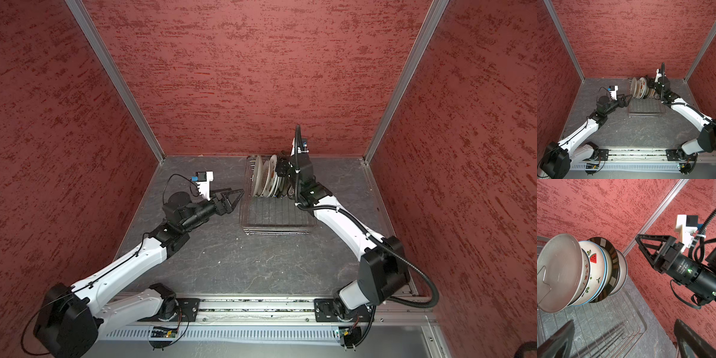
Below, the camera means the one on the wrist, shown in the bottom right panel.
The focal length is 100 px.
* **d(the watermelon plate near (596,265), the dark-rimmed plate near (613,258)):** 6.2 cm.
* **range to the plain cream plate near (558,272):** 28.4 cm.
* **the watermelon plate near (596,265) distance to camera:** 32.6 cm.
* **depth excess of pixel (655,256) over pixel (705,346):** 15.3 cm.
* **distance from camera to pixel (652,275):** 78.9 cm.
* **farthest of the dark-rimmed plate near (613,258) and pixel (586,204):** Pixel (586,204).
* **spatial distance the plain cream plate near (558,272) to pixel (655,256):** 26.9 cm.
